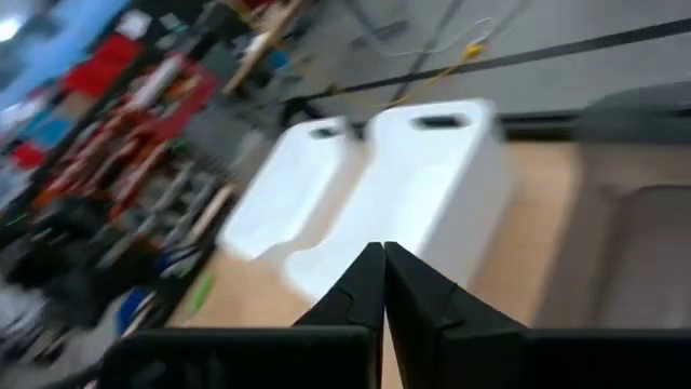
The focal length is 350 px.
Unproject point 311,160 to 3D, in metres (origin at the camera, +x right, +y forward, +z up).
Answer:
(-0.051, 0.511, 0.054)

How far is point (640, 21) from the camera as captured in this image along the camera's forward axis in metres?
1.384

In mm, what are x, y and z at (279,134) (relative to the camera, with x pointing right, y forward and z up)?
(-112, 581, 104)

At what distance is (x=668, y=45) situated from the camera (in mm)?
1258

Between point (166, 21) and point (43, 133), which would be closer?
point (43, 133)

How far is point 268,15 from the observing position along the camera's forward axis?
2636mm

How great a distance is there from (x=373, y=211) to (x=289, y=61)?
157.87 inches

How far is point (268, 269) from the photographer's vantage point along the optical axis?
49.8cm

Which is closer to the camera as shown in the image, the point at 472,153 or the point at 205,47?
the point at 472,153

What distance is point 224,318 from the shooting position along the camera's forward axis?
0.505 m

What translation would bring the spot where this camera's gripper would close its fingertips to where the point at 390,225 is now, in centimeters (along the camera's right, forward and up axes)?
(3.5, 25.6, -1.1)

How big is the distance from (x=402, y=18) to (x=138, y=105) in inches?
116.92

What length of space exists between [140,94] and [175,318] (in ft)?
1.234

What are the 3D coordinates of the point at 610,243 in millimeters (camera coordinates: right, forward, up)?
(173, 226, -30)

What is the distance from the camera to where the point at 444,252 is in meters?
0.248

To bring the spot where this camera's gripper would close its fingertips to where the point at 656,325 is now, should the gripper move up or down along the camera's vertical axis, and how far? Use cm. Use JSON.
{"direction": "down", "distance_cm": 5.2}

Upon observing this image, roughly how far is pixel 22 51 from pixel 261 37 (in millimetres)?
2828

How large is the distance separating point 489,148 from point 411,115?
96 millimetres

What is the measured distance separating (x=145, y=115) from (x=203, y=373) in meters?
0.577

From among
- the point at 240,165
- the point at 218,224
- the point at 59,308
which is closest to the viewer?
the point at 59,308

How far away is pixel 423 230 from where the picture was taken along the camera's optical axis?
0.772 feet

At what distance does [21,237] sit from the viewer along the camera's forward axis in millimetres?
408

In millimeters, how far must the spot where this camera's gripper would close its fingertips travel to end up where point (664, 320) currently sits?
189

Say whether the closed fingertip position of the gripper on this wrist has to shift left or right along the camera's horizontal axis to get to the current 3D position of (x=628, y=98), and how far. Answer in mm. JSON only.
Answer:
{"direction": "right", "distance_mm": 149}

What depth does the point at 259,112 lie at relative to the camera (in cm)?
55.7

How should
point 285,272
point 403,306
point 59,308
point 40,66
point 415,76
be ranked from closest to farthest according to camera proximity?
point 403,306
point 285,272
point 59,308
point 415,76
point 40,66

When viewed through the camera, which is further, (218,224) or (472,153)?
(218,224)
